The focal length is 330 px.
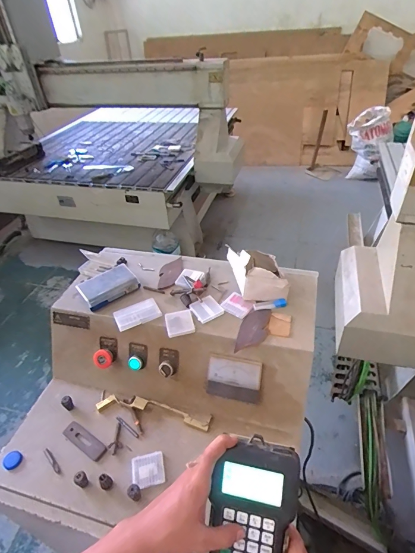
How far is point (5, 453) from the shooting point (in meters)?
0.64

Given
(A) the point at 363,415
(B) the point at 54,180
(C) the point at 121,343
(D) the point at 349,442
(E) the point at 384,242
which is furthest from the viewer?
(B) the point at 54,180

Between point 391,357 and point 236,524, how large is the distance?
0.86m

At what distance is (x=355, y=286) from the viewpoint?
1.09 metres

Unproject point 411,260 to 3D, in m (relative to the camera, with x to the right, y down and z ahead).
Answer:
(0.595, -0.048, 0.973)

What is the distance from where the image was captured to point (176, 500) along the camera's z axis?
396 mm

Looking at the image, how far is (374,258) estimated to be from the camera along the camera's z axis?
1.19 m

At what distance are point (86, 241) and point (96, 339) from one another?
204.6 cm

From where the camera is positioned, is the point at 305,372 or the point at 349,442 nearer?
the point at 305,372

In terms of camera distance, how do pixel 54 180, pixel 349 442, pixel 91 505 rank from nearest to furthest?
pixel 91 505
pixel 349 442
pixel 54 180

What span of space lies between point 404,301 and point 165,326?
0.74 m

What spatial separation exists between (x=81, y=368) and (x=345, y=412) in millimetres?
1337

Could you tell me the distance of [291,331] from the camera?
24.29 inches

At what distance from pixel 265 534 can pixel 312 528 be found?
1.10 meters

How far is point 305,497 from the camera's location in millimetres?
1271

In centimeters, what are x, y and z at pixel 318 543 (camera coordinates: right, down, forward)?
(40.8, 98.1, 122.4)

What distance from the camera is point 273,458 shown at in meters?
0.40

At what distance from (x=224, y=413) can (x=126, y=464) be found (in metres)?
0.20

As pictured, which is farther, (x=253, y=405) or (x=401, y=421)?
(x=401, y=421)

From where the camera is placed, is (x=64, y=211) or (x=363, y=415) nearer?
(x=363, y=415)

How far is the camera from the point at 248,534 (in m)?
0.40

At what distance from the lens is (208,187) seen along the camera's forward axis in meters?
2.39

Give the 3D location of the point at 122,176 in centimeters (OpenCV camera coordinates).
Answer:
(-55.2, -64.9, 216.9)
